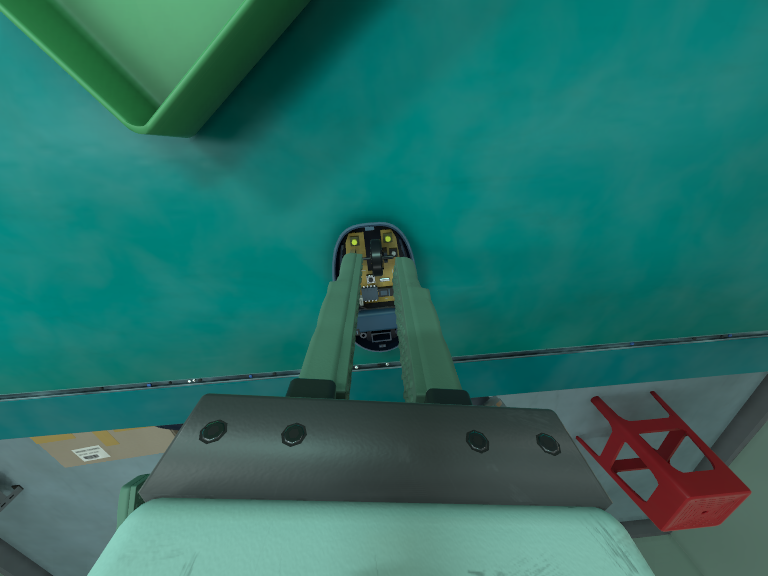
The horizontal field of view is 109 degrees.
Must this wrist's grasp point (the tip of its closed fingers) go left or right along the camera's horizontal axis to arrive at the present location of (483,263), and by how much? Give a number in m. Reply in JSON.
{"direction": "right", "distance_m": 0.080}

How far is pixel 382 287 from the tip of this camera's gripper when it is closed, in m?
0.04

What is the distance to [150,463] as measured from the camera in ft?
4.90

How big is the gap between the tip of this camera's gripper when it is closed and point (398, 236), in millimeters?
37

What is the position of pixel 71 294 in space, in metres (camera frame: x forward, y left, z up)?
(0.199, 0.228, -0.005)

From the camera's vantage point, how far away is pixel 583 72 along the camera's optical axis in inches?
6.23

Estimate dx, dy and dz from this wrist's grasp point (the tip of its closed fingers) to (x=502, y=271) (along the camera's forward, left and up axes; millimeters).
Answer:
(45, -96, 0)

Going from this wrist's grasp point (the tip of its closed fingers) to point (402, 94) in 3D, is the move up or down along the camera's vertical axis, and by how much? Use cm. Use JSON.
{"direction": "up", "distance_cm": 9.9}

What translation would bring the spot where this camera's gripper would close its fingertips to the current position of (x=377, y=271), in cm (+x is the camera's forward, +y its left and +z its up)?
(0.9, 0.1, -0.2)

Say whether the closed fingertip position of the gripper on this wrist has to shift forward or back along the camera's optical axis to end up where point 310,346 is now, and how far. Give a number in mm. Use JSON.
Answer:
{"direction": "back", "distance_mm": 78}

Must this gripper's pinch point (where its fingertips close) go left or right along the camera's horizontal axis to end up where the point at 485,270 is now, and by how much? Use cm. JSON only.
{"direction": "right", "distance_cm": 8.2}

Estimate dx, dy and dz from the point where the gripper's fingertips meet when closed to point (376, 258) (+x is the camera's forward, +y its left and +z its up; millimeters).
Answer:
(5, 1, 6)

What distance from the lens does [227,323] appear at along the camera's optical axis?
0.713 ft

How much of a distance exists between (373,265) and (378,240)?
17 millimetres

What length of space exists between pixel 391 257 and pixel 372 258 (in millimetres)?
17

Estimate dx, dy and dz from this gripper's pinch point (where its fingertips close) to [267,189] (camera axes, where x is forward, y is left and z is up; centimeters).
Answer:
(0.8, 7.1, 5.1)

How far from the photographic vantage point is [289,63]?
0.15m

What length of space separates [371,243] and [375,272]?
0.02 meters

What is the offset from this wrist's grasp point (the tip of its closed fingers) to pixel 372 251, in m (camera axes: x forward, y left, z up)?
(0.005, 0.004, 0.011)

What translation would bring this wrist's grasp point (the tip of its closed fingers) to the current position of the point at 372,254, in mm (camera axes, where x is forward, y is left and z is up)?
(5, 4, 9)
